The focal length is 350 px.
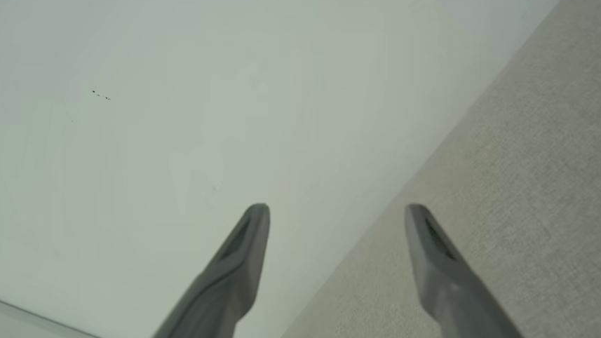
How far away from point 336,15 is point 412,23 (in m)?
0.119

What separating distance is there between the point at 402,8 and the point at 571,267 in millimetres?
465

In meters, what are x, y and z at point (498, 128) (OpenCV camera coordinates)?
(0.187, -0.039, 0.310)

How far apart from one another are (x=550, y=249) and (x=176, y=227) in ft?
2.533

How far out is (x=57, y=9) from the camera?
62.5 centimetres

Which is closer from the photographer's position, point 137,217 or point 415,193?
point 415,193

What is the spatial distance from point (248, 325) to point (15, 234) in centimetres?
65.0

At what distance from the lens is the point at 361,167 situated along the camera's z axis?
2.193ft

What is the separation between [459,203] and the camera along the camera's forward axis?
0.304 metres

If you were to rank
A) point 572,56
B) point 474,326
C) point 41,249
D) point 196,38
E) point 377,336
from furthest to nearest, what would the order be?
point 41,249
point 196,38
point 377,336
point 572,56
point 474,326

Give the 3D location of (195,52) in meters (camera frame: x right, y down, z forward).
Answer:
(-0.178, -0.198, 0.617)

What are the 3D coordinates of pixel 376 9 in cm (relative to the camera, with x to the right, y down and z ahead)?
(11.7, -24.6, 53.7)

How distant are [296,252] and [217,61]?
0.443 metres

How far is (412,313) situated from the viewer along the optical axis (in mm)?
285

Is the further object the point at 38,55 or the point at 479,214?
the point at 38,55

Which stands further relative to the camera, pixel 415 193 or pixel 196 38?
pixel 196 38

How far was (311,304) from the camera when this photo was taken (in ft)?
1.909

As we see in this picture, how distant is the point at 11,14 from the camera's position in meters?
0.643

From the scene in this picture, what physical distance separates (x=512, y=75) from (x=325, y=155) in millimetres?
378

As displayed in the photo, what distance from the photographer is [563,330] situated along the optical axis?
16.2 cm

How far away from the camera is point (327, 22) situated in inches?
21.96

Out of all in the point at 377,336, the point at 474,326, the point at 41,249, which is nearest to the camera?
the point at 474,326

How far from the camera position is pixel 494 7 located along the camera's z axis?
504 mm
